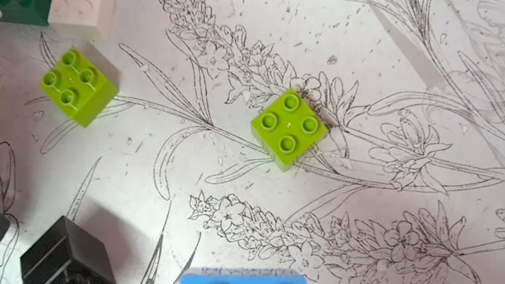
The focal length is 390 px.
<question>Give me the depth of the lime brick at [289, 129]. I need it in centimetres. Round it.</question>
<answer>22 cm.</answer>
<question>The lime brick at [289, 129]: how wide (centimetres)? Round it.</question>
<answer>3 cm.</answer>
